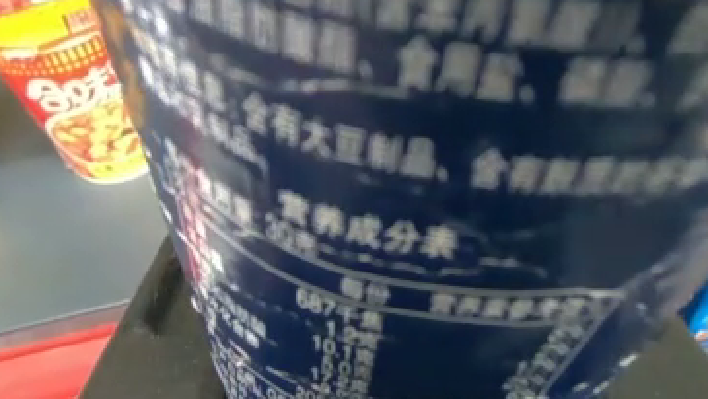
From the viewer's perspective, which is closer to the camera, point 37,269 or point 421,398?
point 421,398

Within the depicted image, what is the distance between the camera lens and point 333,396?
66 mm

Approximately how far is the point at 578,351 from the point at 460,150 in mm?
29

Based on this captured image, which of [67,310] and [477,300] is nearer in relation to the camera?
[477,300]

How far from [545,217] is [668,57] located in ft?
0.04

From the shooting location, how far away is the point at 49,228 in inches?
13.68

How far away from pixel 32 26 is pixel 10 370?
6.50 inches

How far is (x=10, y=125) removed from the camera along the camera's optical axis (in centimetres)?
40.8

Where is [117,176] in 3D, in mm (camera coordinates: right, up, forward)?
(-137, 14, 363)

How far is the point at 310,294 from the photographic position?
54mm

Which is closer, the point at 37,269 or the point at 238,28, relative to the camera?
the point at 238,28

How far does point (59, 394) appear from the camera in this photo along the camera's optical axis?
1.002 ft

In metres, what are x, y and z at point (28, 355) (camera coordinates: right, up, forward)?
(-0.156, -0.074, 0.300)

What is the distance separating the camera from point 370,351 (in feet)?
0.19

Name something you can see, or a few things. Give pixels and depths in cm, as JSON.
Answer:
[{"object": "dark blue can", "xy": [440, 109], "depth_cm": 3.8}]

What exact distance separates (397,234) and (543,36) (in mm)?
18

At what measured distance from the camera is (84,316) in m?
0.31

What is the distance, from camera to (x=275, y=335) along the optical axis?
6.1 centimetres
